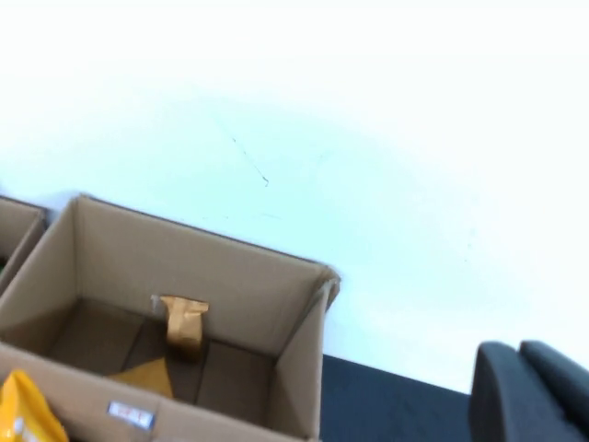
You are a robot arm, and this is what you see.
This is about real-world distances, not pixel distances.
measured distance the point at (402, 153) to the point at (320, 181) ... 3.2 in.
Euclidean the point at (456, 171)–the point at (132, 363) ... 15.9 in.
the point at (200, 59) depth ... 17.5 in.
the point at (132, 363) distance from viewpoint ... 24.8 in.
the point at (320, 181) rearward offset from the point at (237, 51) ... 3.2 in.
